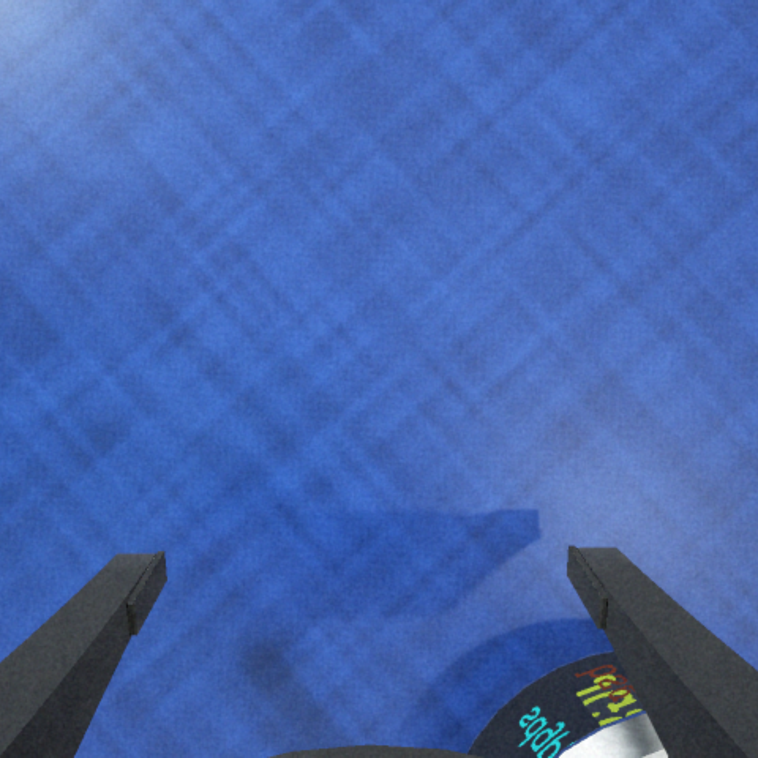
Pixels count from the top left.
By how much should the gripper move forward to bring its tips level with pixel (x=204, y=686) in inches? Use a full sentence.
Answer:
Along where the gripper points, the separation between its tips and pixel (x=204, y=686) is 0.4 inches.
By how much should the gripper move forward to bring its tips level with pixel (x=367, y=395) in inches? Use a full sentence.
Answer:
Along where the gripper points, the separation between its tips and pixel (x=367, y=395) is 1.1 inches.
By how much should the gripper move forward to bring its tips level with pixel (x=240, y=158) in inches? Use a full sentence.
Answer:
Along where the gripper points, the separation between its tips and pixel (x=240, y=158) is 1.7 inches.
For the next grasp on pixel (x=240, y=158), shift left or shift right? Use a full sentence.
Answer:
The lateral correction needed for pixel (x=240, y=158) is to the left.
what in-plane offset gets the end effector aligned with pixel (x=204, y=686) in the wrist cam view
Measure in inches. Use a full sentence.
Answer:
The sideways and vertical offset from the gripper's axis to pixel (x=204, y=686) is 1.3 inches left and 1.4 inches down.
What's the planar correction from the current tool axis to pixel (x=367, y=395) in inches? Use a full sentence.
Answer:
The horizontal and vertical correction to target pixel (x=367, y=395) is 0.0 inches right and 1.0 inches up.
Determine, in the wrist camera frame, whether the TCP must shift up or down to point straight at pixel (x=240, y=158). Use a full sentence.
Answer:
The gripper, to aim squarely at pixel (x=240, y=158), must move in the image up.
